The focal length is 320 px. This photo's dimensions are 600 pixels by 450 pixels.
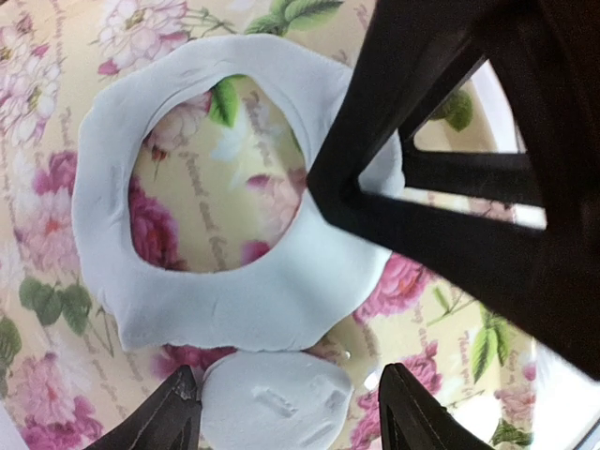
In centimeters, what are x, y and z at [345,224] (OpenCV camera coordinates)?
(1.3, 0.1, 7.9)

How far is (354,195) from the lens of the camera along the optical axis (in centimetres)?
7.7

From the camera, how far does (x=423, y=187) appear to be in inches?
3.53

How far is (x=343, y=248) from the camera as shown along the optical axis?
9.4 cm

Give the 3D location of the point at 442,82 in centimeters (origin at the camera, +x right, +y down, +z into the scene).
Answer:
(3.7, -3.4, 6.9)

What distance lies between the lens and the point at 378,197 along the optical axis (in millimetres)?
73

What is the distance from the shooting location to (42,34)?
0.092 metres

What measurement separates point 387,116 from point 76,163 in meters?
0.102

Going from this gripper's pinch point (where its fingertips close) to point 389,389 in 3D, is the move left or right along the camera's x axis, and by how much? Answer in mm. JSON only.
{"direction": "right", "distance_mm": 30}

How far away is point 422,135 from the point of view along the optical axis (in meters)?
0.107

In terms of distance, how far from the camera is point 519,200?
0.225 ft

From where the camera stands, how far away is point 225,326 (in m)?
0.093

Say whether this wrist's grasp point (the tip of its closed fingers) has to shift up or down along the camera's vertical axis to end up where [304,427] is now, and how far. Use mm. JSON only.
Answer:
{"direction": "down", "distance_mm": 20}

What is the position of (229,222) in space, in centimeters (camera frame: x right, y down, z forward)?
(-2.0, 0.1, 9.8)

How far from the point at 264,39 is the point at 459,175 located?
0.074 metres

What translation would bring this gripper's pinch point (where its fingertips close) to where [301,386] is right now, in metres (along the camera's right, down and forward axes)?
(0.003, 0.003, 0.001)

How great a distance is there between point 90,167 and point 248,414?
97mm

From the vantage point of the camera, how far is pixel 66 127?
93 millimetres

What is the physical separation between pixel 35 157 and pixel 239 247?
0.087 m

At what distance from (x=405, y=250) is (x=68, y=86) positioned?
12.6 cm

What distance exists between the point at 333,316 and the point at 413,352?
0.039m

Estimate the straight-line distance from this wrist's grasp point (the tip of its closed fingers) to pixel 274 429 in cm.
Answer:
2.2
